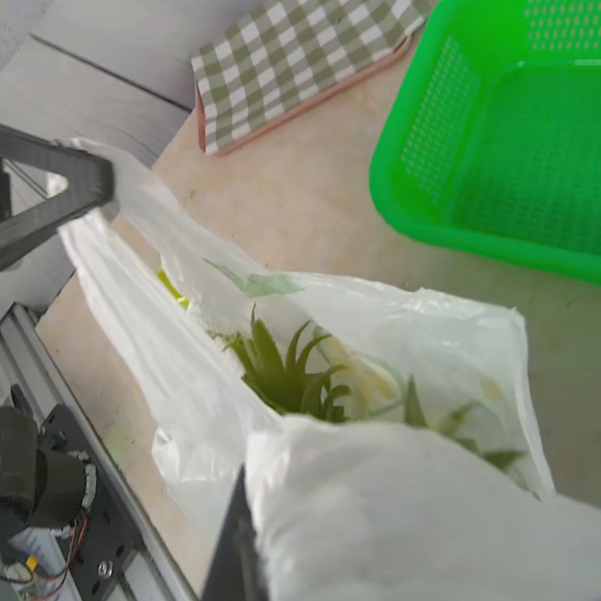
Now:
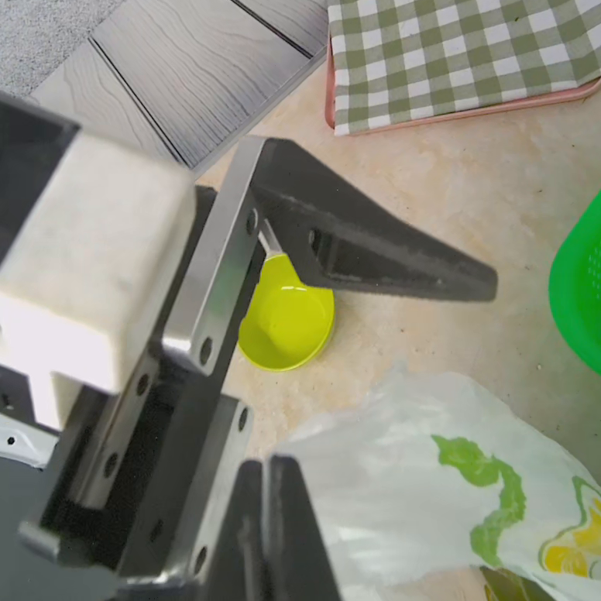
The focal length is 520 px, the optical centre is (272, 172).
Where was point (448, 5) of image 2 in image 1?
[286, 28]
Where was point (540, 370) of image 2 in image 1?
[407, 289]
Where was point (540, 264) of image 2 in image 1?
hidden
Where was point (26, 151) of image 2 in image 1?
moved
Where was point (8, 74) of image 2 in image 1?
out of view
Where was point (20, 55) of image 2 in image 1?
out of view
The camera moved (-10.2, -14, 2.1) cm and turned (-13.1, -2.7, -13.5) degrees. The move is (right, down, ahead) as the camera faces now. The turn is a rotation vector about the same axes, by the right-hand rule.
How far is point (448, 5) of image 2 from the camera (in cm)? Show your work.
Same point in image 1: (286, 28)
Lens distortion: small, but non-square pixels can throw off triangulation
Depth ≈ 63.6 cm
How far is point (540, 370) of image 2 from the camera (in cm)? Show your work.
Same point in image 1: (407, 289)
Lens distortion: small, but non-square pixels can throw off triangulation
Depth ≈ 44.6 cm
